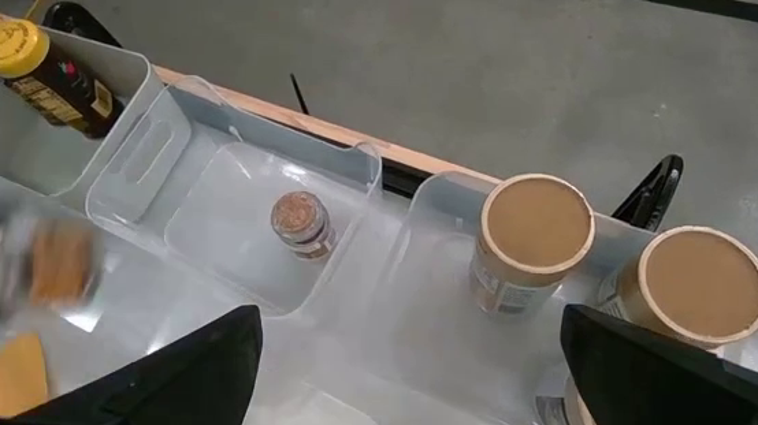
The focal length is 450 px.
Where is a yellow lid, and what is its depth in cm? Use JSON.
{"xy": [18, 41], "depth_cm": 35.7}
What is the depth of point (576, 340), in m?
0.100
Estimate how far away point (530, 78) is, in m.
1.352
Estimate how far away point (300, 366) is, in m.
0.346
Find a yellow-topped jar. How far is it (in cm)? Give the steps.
Position in the image: (52, 81)
Endpoints: (31, 103), (70, 57)
Apparent size = √((70 - 31)² + (103 - 57)²) = 60 px
True size ≈ 5.5 cm
Distance = focal length × true size / apparent size = 450 × 5.5 / 60 = 41.2 cm
